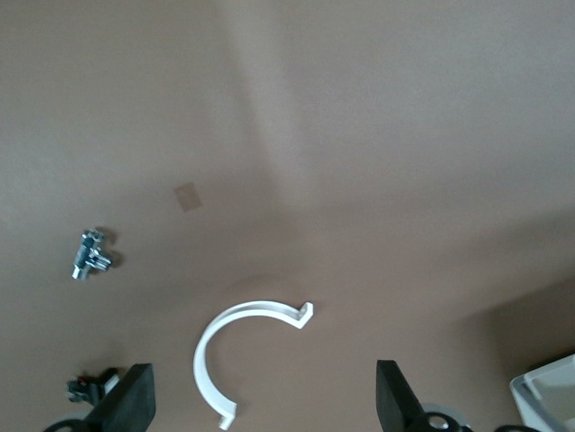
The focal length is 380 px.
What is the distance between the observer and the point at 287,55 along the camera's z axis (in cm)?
40.0

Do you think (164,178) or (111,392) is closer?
(111,392)

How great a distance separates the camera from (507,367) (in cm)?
47.8

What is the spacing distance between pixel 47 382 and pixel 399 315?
0.458 m

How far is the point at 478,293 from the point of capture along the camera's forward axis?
457 millimetres

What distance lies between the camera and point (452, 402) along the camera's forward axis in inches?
19.22

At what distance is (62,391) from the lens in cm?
47.9

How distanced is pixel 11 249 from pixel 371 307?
43.5cm

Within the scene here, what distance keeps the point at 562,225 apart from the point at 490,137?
0.471 ft

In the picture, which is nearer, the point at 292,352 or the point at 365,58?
the point at 365,58

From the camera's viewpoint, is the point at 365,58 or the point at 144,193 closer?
the point at 365,58

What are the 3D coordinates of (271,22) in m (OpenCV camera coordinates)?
(-0.017, -0.200, 0.393)

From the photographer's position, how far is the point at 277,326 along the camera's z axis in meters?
0.463

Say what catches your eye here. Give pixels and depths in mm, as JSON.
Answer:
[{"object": "white curved clip", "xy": [203, 364], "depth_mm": 466}]

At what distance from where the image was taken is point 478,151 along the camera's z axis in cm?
42.2

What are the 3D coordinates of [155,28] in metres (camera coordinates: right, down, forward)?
(-0.136, -0.194, 0.393)

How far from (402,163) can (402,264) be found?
120mm

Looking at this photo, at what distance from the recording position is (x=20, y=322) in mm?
459
